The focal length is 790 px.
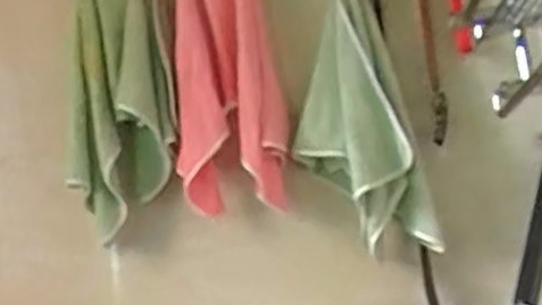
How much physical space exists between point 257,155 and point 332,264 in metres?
0.19

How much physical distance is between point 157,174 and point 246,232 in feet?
0.50

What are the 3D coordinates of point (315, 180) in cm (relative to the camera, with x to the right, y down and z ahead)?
(6.2, 3.9, 110.6)

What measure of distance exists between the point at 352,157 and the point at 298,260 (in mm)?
173

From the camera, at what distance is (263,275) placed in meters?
1.15

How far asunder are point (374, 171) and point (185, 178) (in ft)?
0.87

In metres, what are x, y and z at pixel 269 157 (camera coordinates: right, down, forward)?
(-0.002, 0.007, 1.109)

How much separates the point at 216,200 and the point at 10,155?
1.04 m

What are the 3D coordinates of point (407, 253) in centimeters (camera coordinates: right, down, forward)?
(18.7, 13.8, 109.3)

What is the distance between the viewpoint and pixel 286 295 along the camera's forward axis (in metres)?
1.15

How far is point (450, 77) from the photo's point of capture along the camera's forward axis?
1.15 meters

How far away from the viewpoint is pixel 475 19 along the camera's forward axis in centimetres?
100.2

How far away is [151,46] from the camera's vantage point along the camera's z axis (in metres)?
1.14

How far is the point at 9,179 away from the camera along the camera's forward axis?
200.1cm

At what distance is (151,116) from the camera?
112.0 centimetres

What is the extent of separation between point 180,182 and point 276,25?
259 millimetres

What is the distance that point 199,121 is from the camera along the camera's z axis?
1.12 m

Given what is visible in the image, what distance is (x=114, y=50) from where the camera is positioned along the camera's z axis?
1.14 meters
